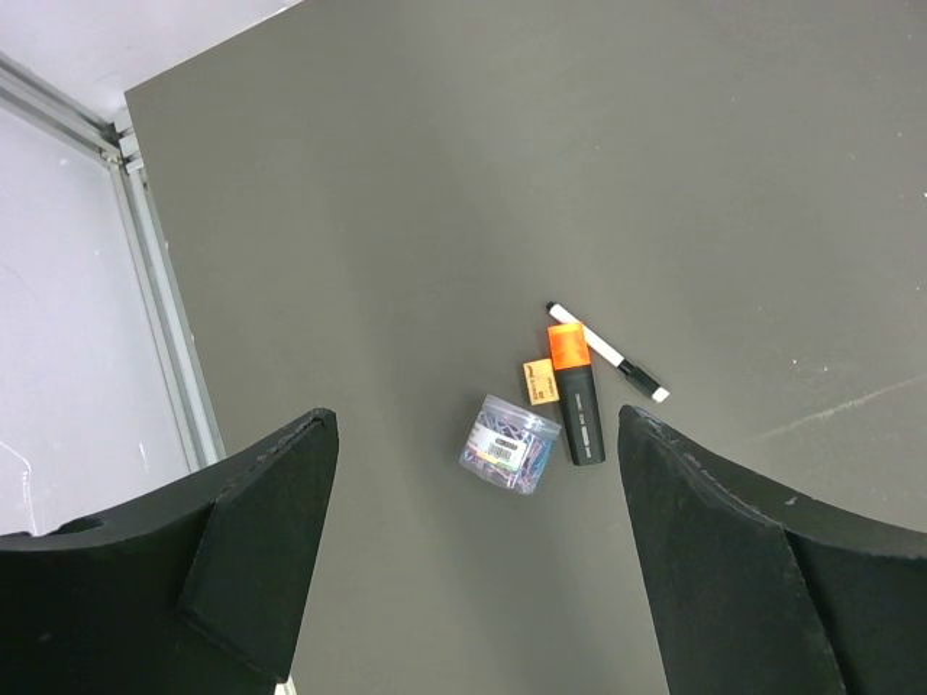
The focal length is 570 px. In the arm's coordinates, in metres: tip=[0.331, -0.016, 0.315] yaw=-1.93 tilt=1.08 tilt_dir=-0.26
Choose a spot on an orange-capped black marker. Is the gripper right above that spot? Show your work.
Orange-capped black marker: at (571, 358)
Going straight down, the gripper lands at: (546, 448)
Offset right in the image ≈ 0.019 m
Offset up in the image ≈ 0.066 m
Image right, in the arm's axes = (cos(yaw), sin(yaw)) = (cos(-1.93), sin(-1.93)) = (-0.352, -0.936)
Image up, in the arm's axes = (-sin(yaw), cos(yaw)) = (0.936, -0.352)
Move = offset right × image right + offset up × image up = 0.019 × (-0.352, -0.936) + 0.066 × (0.936, -0.352) = (0.055, -0.041) m
Goal = tip + move = (0.331, -0.016) + (0.055, -0.041) = (0.386, -0.057) m
Distance to move = √(0.055² + (-0.041)²) = 0.069 m
Lined up (within 0.02 m)? 0.069 ≥ 0.02, so no
